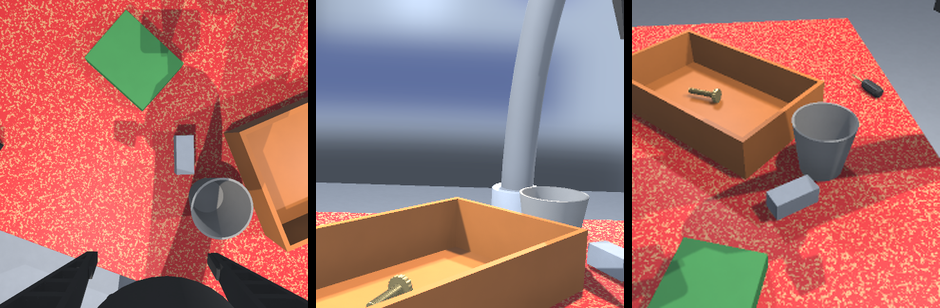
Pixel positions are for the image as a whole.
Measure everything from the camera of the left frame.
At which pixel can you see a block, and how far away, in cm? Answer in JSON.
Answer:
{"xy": [183, 154], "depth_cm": 40.1}

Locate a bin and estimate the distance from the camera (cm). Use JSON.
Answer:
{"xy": [298, 167], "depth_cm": 43.9}

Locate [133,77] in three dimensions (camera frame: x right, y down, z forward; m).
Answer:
(-0.031, -0.114, 0.388)

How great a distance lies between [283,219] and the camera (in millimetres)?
443

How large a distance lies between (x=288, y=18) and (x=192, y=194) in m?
0.323

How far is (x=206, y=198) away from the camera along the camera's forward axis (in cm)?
43.0

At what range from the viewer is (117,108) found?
0.416 meters

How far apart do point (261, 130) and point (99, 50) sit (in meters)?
0.283

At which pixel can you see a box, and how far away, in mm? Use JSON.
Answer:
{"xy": [134, 60], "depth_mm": 386}

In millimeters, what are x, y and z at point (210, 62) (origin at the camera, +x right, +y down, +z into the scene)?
(91, -147, 421)

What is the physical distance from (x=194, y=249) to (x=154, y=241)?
0.068 m

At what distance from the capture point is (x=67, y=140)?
41.3 centimetres

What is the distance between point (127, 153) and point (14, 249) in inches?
47.12

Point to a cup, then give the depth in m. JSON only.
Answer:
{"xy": [220, 207], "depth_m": 0.429}

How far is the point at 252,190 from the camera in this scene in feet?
1.355

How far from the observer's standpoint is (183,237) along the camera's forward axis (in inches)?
17.17

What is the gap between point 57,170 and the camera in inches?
16.34

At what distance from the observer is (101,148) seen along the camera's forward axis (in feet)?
1.371
